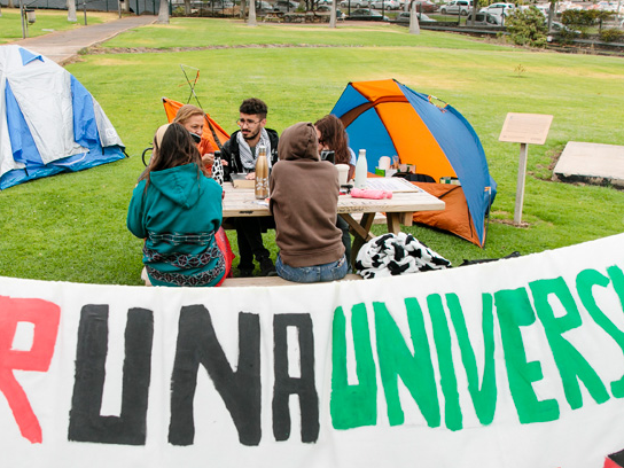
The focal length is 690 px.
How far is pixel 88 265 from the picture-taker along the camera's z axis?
20.3 ft

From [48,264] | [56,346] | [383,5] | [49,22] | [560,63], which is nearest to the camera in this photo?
[56,346]

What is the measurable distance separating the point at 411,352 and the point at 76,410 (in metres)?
1.03

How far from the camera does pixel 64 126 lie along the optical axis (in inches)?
367

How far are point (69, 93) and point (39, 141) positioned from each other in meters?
0.91

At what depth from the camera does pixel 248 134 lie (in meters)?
6.47

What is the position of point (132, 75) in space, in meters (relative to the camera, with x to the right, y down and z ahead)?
(-4.99, -4.39, 18.89)

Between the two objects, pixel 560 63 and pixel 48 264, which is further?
pixel 560 63

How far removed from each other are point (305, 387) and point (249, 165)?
471 cm

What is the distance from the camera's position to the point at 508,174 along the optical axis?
9799mm

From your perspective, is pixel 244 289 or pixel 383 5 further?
pixel 383 5

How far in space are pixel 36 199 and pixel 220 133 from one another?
2.39m

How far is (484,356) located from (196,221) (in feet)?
8.07

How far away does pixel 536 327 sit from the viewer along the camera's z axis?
226cm

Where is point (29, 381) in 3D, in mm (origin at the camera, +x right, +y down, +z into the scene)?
(-843, 440, 1982)

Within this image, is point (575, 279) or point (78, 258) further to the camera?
point (78, 258)

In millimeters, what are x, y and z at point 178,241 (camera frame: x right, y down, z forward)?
(-849, 49, 4304)

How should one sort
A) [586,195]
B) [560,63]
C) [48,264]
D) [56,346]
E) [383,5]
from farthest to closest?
[383,5]
[560,63]
[586,195]
[48,264]
[56,346]

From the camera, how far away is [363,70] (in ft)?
71.6

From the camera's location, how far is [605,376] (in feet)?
7.46

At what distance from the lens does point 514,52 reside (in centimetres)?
3253

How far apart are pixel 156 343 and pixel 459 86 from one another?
18199 millimetres

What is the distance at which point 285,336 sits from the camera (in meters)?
2.10
